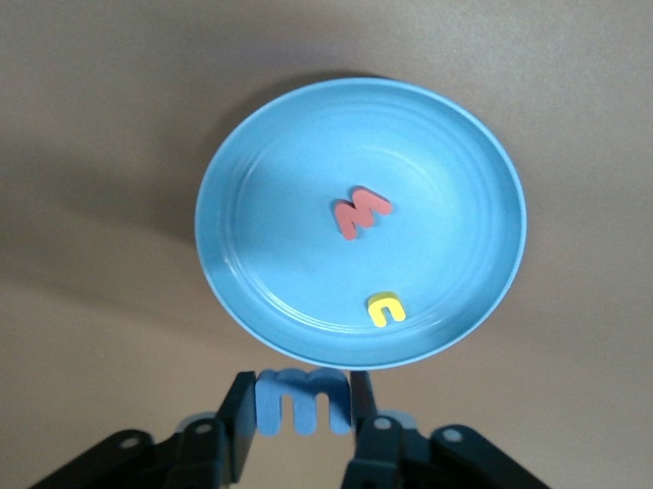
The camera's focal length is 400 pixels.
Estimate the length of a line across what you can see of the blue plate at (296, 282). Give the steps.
Physical span ≈ 19.5 cm
Opposite edges: (196, 224), (524, 224)
Span in pixels = 524 - 196 = 328 px
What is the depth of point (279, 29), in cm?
20.8
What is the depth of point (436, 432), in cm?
11.1
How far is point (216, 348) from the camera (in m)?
0.321
